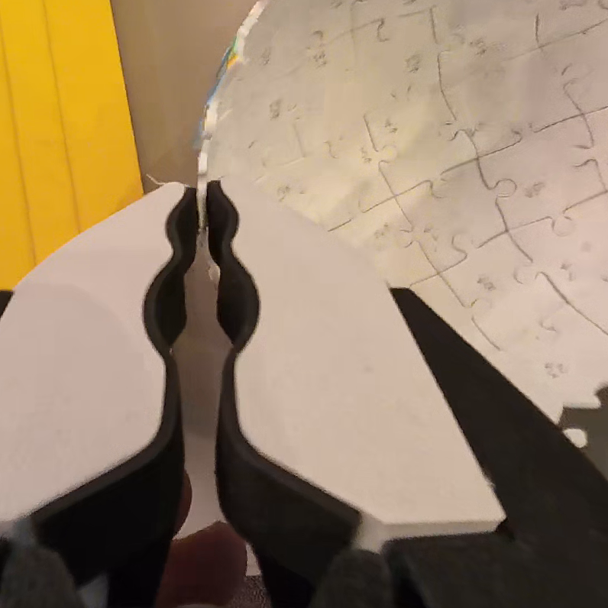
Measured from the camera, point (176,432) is 8 cm away.
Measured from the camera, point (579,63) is 17 cm away.
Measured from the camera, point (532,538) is 7 cm away.
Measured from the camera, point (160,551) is 21 cm away.
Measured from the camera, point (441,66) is 18 cm away.
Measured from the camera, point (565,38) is 17 cm away.
